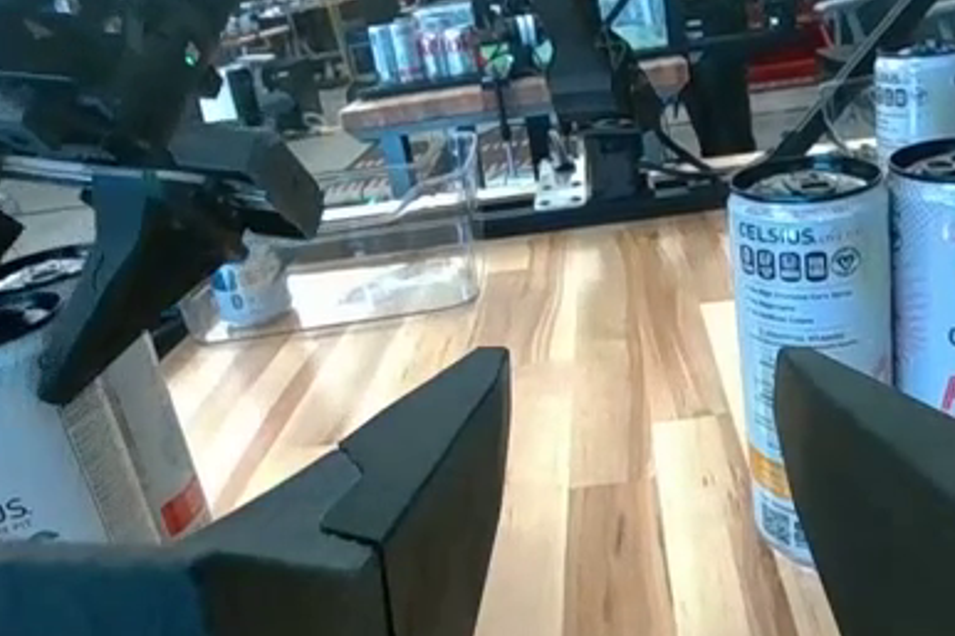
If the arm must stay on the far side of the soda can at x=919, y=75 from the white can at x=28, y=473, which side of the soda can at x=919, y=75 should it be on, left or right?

right

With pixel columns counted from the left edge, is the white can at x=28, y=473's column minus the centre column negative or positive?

negative

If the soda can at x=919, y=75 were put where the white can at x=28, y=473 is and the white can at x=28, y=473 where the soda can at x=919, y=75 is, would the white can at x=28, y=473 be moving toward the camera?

no

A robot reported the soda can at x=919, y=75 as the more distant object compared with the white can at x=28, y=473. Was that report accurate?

yes

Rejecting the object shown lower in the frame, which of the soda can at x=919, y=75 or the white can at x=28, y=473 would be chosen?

the soda can

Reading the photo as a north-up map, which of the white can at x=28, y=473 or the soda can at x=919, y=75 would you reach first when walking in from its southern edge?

the white can

